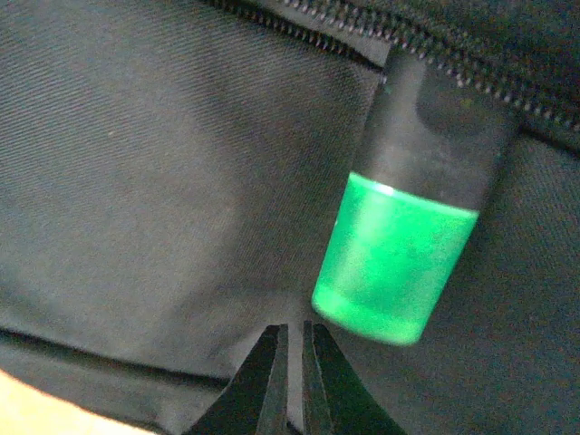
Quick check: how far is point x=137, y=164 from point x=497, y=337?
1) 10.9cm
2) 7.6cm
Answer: 1)
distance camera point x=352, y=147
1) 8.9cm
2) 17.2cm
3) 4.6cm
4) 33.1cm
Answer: 1)
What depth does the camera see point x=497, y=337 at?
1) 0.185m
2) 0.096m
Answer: 2)
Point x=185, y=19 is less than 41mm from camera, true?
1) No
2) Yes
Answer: 1)
